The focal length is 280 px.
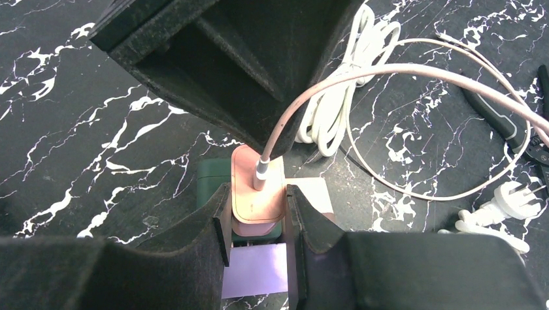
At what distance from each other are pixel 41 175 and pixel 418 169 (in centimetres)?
34.2

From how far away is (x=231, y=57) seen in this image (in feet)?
0.257

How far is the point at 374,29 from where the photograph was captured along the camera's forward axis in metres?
0.289

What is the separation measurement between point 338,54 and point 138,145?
23.0cm

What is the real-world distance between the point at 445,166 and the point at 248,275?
226mm

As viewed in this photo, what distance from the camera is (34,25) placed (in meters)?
0.288

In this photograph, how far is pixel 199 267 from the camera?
0.072 meters

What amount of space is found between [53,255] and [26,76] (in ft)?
1.072

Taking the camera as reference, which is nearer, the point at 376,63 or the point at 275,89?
the point at 275,89

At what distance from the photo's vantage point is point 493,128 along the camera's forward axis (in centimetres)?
30.7

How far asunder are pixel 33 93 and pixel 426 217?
38.5cm

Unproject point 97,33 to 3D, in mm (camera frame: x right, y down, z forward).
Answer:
(-40, -27, 64)

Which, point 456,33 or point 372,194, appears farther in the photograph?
point 456,33

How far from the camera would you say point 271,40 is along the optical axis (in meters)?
0.086

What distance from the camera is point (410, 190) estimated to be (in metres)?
0.270

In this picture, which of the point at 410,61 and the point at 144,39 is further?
the point at 410,61

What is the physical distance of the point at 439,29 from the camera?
35.1 centimetres

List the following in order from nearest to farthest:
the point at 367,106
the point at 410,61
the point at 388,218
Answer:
the point at 388,218, the point at 367,106, the point at 410,61

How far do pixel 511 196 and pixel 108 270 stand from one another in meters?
0.302

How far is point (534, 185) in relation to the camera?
288mm

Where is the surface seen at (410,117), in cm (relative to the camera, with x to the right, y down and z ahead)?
(14.4, -4.0, 30.0)

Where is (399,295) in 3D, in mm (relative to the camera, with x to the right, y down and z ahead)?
(13, 15, 29)

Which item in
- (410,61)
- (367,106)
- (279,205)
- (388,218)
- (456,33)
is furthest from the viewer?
(456,33)
